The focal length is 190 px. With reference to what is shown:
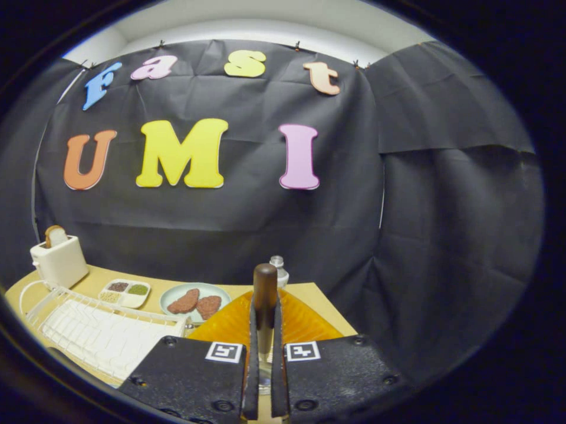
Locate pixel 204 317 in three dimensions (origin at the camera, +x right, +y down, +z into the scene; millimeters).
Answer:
(-181, 290, 359)

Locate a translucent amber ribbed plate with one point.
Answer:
(232, 323)

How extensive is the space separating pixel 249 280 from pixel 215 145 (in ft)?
1.955

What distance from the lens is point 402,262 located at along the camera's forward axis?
647 millimetres

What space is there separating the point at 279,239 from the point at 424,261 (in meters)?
0.588

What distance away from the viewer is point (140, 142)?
0.519 m

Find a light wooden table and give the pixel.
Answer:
[107, 278]

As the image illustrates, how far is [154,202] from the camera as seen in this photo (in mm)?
568

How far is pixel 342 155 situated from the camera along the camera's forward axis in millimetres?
738

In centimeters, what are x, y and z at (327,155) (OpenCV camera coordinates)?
(18.2, -25.8, 71.8)

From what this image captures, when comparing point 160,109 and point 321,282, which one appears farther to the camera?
point 321,282

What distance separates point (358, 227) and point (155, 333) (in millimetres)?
825

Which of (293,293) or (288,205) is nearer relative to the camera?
(293,293)

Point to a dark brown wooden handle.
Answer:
(265,291)

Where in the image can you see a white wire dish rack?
[101,333]

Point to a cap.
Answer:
[278, 268]

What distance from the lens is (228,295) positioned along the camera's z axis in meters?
0.471

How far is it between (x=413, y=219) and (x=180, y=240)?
2.953ft

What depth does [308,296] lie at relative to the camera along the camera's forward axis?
0.566 metres

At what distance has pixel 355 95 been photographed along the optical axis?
72.4 cm

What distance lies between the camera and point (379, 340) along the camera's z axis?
60.3 cm

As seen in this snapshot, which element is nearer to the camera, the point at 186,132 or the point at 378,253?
the point at 186,132
